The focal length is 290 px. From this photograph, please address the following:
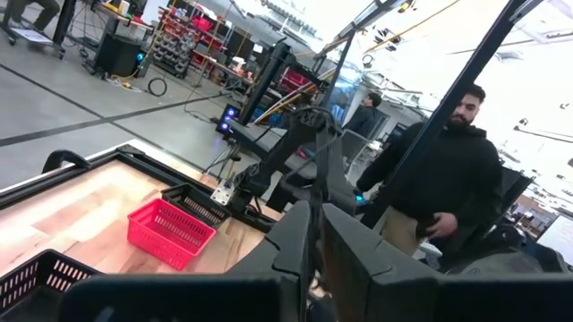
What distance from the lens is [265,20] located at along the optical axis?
3310mm

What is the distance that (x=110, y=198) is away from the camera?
1.788 ft

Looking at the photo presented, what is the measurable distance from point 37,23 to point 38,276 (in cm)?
337.0

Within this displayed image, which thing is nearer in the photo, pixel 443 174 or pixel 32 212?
pixel 32 212

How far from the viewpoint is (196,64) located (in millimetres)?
3253

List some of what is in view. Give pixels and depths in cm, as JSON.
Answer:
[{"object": "person", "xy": [438, 179], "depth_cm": 98.2}]

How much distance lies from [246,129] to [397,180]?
0.53 m

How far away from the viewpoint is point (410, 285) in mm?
44

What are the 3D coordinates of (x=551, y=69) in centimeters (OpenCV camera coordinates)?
(250.2, -90.0, 273.1)

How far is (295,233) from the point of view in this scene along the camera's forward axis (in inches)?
3.08

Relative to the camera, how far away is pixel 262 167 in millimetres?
735

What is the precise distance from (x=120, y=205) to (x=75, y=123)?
173.7cm

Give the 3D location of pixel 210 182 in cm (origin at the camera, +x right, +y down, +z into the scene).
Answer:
(-20.8, 4.8, 77.1)

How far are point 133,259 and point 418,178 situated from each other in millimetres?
888

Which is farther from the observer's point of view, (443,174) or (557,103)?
(557,103)

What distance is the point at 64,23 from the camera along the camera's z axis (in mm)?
2678

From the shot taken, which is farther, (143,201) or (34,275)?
(143,201)

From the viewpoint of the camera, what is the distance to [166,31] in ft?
9.63
